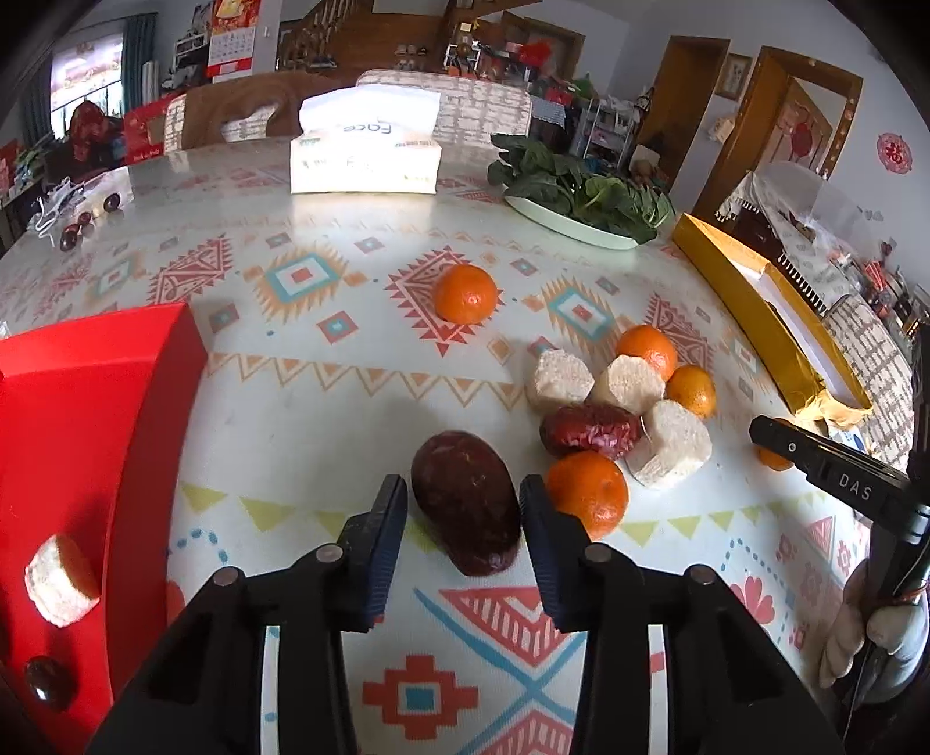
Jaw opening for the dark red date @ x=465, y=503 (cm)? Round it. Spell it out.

Three centimetres.

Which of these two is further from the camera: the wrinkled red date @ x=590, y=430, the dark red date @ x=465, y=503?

The wrinkled red date.

